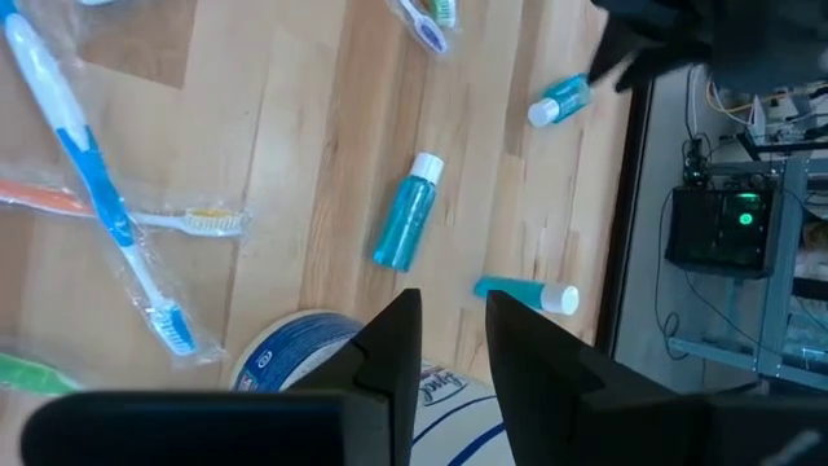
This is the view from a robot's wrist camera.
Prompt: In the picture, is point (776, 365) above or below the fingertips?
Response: below

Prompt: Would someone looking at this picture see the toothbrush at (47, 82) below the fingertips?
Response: no

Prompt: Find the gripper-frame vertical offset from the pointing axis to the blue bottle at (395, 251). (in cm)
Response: 6.4 cm down

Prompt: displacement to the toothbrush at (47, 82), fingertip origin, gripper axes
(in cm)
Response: 17.7 cm left / 5.4 cm up / 10.5 cm forward

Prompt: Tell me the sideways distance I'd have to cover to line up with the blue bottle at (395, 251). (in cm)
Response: 2.5 cm left

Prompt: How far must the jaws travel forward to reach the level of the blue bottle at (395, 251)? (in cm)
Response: 18.8 cm

